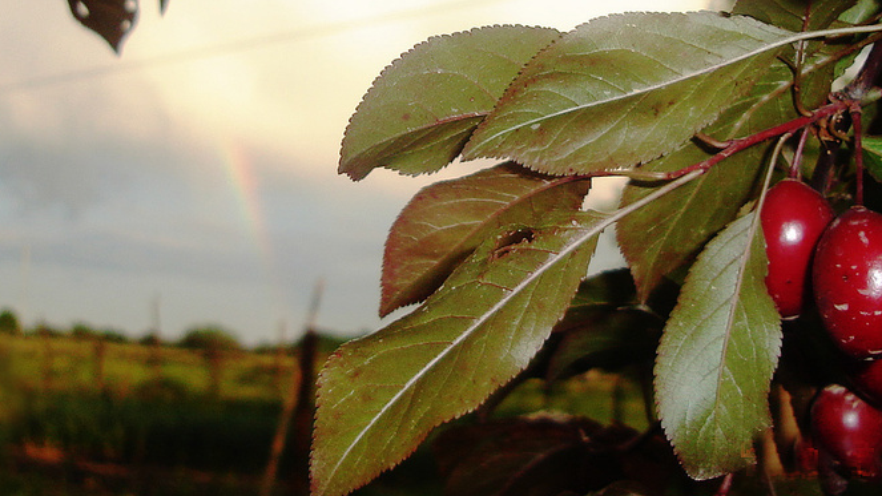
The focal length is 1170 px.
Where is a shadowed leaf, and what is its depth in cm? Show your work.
Location: (719, 355)
Edges: (703, 478), (740, 217)
Apparent span = √((740 - 703)² + (478 - 217)²) = 264 px
Actual span ≈ 4.9 cm
Distance from the camera = focal length × actual span / apparent span = 1170 × 4.9 / 264 = 21.7 cm
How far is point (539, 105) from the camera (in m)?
0.204
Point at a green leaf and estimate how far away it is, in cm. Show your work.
Location: (624, 89)
Edges: (464, 150), (786, 33)
Apparent span = √((786 - 464)² + (150 - 33)²) = 343 px
Actual span ≈ 6.0 cm
Distance from the camera = focal length × actual span / apparent span = 1170 × 6.0 / 343 = 20.5 cm
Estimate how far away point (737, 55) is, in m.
0.211
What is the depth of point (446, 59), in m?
0.231
